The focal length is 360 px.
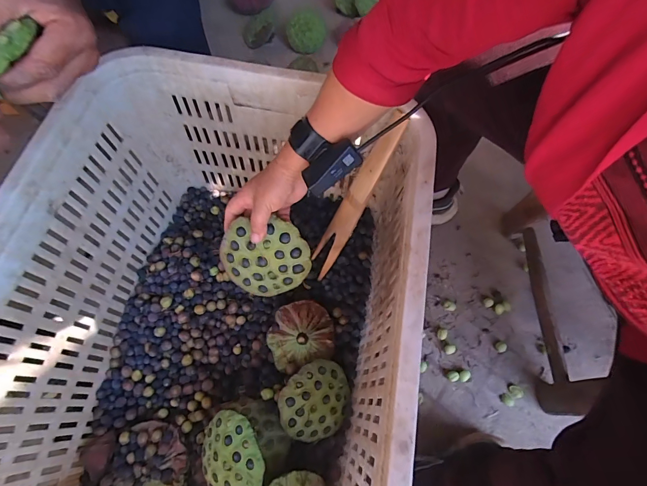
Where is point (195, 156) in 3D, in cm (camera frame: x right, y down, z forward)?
(-25.0, -16.8, 71.4)

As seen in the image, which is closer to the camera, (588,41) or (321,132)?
(588,41)

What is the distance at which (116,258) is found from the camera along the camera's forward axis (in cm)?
61.3

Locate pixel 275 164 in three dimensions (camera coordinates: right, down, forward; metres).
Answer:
(-0.059, -0.098, 0.456)

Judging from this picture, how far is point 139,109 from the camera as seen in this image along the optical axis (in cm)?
56.9

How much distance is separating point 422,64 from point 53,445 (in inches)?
27.98

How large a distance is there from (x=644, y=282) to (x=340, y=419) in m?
0.447

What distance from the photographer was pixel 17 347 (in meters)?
0.457

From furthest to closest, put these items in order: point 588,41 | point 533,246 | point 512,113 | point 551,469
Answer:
point 533,246 → point 512,113 → point 551,469 → point 588,41

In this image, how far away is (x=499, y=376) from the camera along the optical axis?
700 mm

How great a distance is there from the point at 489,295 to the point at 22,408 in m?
0.804

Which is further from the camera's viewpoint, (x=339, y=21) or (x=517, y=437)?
(x=339, y=21)

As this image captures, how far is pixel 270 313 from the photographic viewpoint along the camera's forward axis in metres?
0.652

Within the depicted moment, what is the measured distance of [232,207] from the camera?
0.510 m

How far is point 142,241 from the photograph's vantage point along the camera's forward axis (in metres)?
0.676

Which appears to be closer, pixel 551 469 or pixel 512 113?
pixel 551 469

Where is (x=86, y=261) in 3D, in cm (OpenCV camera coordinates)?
(-35.7, 2.9, 55.0)

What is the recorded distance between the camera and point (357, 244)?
0.684 metres

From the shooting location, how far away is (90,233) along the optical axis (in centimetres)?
55.0

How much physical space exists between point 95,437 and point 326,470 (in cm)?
38.1

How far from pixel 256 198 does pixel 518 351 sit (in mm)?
602

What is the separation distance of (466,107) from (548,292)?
487mm

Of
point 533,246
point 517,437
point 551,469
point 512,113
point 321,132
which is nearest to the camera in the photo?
point 551,469
